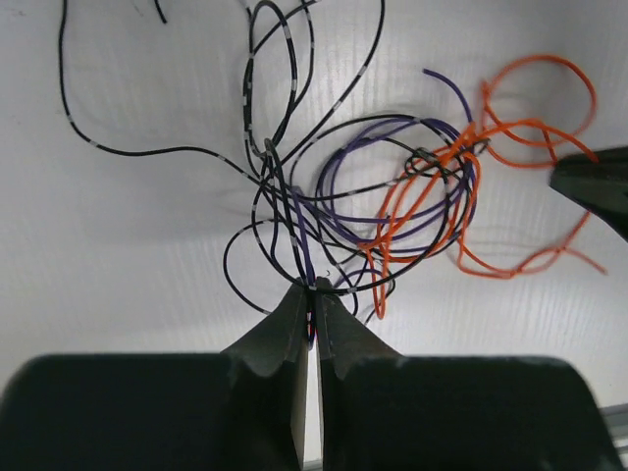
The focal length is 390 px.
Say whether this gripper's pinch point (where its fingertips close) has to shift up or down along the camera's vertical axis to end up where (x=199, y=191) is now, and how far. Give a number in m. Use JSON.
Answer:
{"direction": "up", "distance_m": 0.041}

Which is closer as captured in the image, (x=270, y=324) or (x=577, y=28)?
(x=270, y=324)

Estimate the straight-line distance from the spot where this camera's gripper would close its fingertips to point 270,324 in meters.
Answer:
0.055

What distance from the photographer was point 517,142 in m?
0.177

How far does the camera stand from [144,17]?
5.51 inches

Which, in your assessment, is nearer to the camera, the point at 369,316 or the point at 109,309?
the point at 109,309

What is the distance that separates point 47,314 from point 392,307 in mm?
174

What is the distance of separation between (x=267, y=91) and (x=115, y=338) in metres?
0.143

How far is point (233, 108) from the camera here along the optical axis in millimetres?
157

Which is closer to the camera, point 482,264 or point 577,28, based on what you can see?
point 577,28

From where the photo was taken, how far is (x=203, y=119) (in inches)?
6.18

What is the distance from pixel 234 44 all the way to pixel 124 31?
0.040 m

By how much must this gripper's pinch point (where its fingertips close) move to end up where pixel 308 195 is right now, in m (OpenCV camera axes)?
(0.005, -0.041, 0.027)

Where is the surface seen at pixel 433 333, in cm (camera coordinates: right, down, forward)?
(7.8, 5.1, 22.1)

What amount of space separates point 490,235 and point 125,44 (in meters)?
0.189

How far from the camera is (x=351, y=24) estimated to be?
14.8 cm

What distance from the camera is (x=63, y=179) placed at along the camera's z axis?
0.526 feet

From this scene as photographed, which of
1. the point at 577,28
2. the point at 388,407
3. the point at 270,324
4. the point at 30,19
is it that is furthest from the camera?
the point at 577,28

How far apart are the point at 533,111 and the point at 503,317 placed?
0.388 ft

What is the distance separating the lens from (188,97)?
0.502 feet

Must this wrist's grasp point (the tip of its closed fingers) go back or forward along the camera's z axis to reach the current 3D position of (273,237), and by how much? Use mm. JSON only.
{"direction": "forward", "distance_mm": 33}

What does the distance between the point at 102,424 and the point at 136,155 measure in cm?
15.2

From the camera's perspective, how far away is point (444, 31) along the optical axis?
15.3cm

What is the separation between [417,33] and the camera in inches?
6.00

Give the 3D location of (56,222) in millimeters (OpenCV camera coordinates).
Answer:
(-107, -11, 168)

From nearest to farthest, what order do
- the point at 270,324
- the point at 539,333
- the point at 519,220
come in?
the point at 270,324 < the point at 519,220 < the point at 539,333

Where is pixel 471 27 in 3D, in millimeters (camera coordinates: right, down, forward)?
(71, -91, 154)
